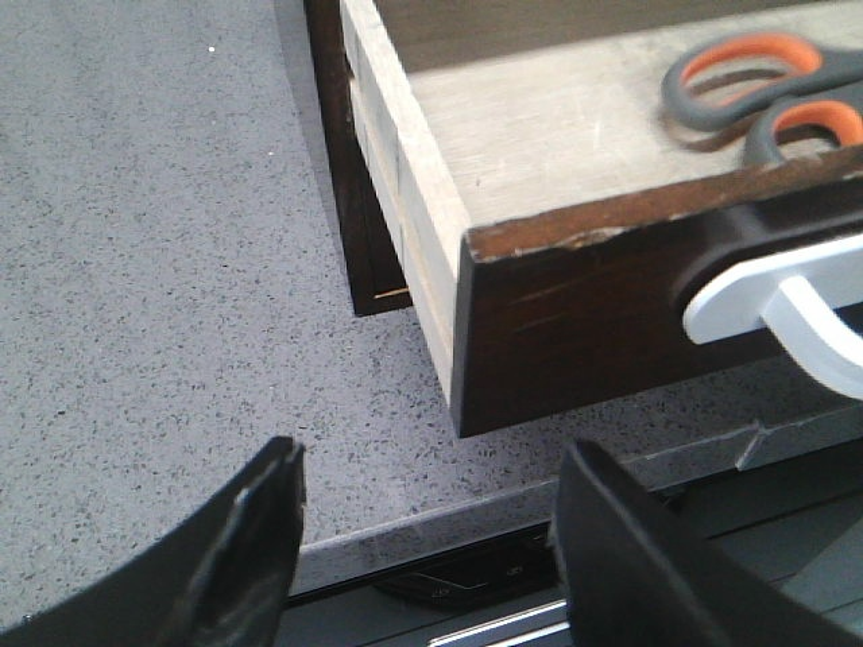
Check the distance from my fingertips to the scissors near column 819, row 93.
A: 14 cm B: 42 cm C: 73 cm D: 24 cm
D: 24 cm
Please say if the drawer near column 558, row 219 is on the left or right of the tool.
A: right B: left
A: right
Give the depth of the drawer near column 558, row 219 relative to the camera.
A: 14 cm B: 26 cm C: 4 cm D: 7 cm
A: 14 cm
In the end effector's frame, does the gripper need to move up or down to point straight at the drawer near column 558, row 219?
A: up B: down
A: up
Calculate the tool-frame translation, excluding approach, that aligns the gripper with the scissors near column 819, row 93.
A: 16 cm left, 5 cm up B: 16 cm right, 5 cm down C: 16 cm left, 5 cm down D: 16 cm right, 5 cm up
D: 16 cm right, 5 cm up
